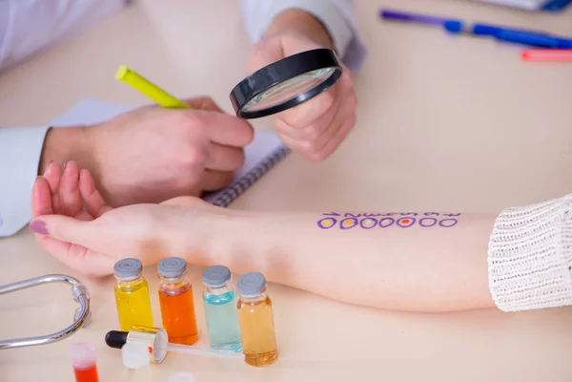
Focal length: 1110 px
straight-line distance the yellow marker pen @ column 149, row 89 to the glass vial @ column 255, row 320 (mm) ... 230
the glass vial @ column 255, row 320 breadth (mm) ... 20
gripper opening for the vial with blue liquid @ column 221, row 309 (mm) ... 19
